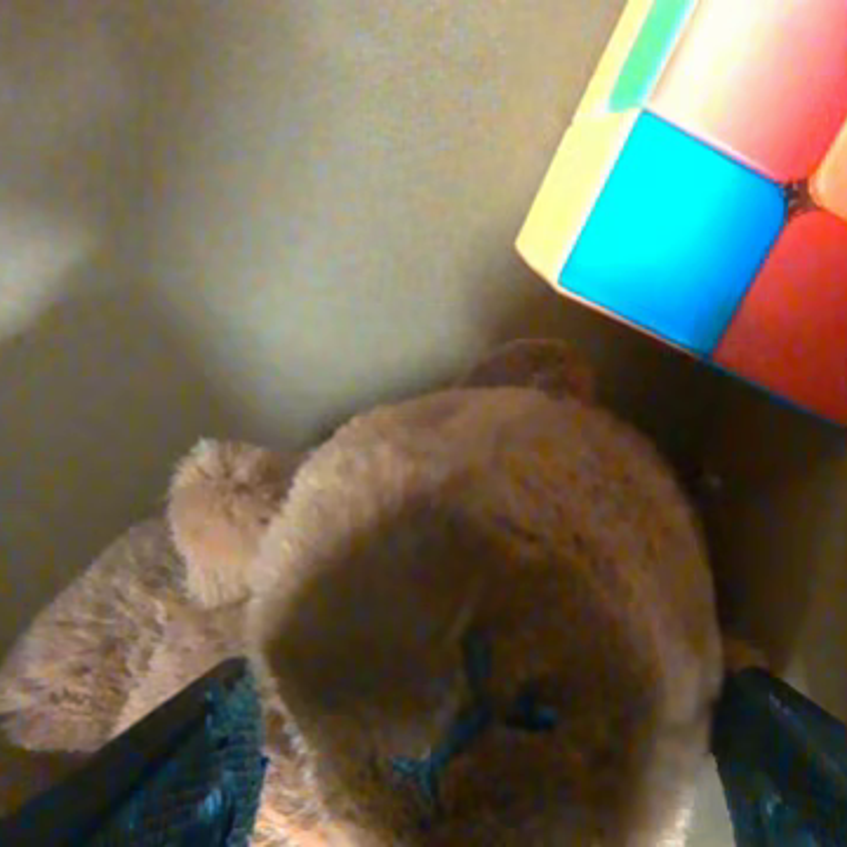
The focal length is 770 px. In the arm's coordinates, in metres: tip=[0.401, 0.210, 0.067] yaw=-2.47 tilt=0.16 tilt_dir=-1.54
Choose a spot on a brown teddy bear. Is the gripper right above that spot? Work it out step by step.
Brown teddy bear: at (459, 589)
Going straight down, the gripper lands at: (497, 701)
Error right in the picture ≈ -0.004 m
Error up in the picture ≈ 0.020 m
Picture right, in the arm's axes = (cos(yaw), sin(yaw)) = (cos(-2.47), sin(-2.47)) = (-0.783, -0.622)
Picture up, in the arm's axes = (-sin(yaw), cos(yaw)) = (0.622, -0.783)
Move = error right × picture right + error up × picture up = -0.004 × (-0.783, -0.622) + 0.020 × (0.622, -0.783) = (0.016, -0.013) m
New position = tip + move = (0.401, 0.210) + (0.016, -0.013) = (0.417, 0.197) m
Length of the move = √(0.016² + (-0.013)²) = 0.021 m
Lined up (within 0.02 m)? 0.021 ≥ 0.02, so no
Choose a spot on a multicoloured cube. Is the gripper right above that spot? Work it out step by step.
Multicoloured cube: at (789, 201)
Going straight down, the gripper lands at: (497, 701)
Error right in the picture ≈ 0.041 m
Error up in the picture ≈ 0.059 m
Picture right, in the arm's axes = (cos(yaw), sin(yaw)) = (cos(-2.47), sin(-2.47)) = (-0.783, -0.622)
Picture up, in the arm's axes = (-sin(yaw), cos(yaw)) = (0.622, -0.783)
Move = error right × picture right + error up × picture up = 0.041 × (-0.783, -0.622) + 0.059 × (0.622, -0.783) = (0.005, -0.072) m
New position = tip + move = (0.401, 0.210) + (0.005, -0.072) = (0.406, 0.138) m
Length of the move = √(0.005² + (-0.072)²) = 0.072 m
Lined up (within 0.02 m)? 0.072 ≥ 0.02, so no
